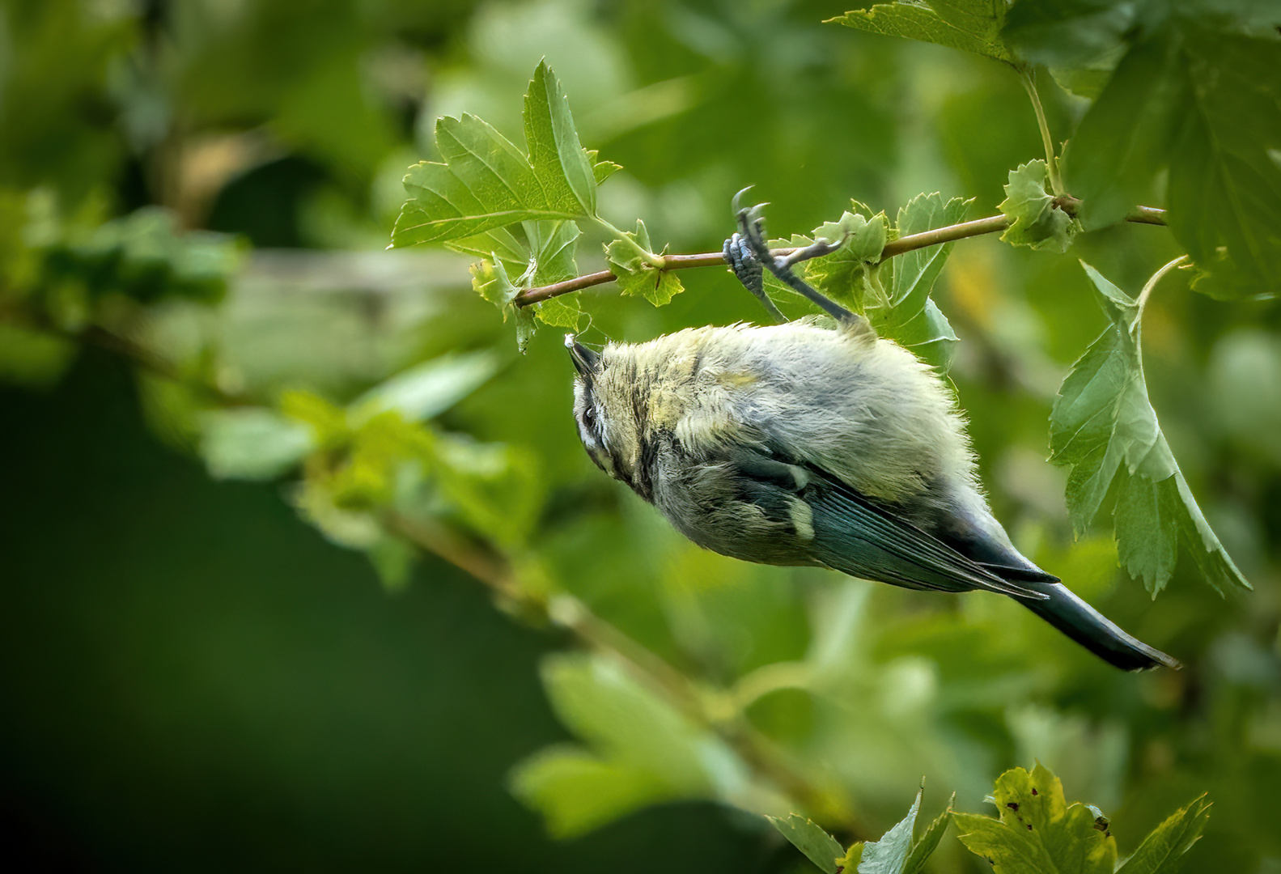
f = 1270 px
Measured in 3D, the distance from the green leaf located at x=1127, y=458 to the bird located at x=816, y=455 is 6.9 centimeters.
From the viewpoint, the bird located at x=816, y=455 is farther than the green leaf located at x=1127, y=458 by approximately 5.9 centimeters.
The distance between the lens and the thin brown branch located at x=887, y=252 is 19.2 centimeters.
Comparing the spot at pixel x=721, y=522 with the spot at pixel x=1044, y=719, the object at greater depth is the spot at pixel x=1044, y=719.
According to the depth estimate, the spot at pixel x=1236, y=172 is 16.3 centimeters from the camera.
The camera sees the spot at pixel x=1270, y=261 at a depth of 16.7 centimeters.
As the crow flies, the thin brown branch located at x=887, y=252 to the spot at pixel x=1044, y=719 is 17.4 centimeters.
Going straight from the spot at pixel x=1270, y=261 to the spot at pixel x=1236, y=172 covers 1.3 centimeters.
